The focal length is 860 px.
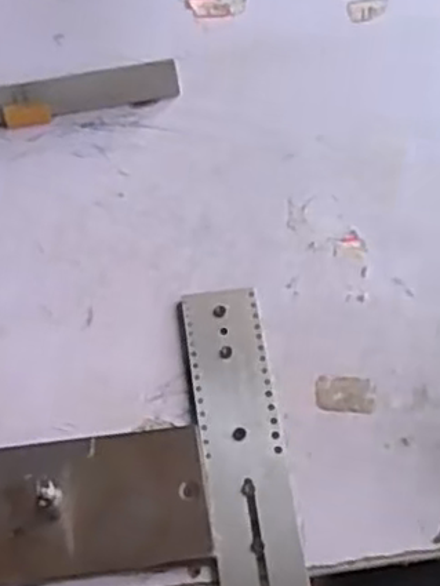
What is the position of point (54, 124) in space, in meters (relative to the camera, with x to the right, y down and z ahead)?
(-0.127, -0.129, 0.650)

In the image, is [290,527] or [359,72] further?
[359,72]

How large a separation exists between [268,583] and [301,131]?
0.33 m

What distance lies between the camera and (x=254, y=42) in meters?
0.69

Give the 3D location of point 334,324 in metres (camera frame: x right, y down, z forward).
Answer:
(0.074, 0.021, 0.570)

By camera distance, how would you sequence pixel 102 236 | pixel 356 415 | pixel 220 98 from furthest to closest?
pixel 220 98
pixel 102 236
pixel 356 415

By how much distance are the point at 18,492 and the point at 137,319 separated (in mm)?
140

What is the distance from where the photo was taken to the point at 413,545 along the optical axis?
19.95 inches

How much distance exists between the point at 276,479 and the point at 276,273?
0.470 ft

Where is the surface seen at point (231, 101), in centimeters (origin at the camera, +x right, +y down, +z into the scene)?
(0.8, -14.7, 66.3)

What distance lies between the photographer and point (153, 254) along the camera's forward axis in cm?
59.7

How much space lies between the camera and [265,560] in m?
0.49

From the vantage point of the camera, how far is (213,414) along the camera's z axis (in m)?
0.54

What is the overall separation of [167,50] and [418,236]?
25.3cm

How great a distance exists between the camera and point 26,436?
20.75 inches

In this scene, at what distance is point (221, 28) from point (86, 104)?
134 mm

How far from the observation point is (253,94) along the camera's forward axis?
0.67 metres

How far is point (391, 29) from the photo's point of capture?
69.7 cm

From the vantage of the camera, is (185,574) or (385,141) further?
(385,141)

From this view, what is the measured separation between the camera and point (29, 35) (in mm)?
702

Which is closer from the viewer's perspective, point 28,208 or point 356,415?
point 356,415

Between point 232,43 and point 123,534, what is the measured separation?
1.308 ft

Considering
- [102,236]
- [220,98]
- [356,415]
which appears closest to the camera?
[356,415]
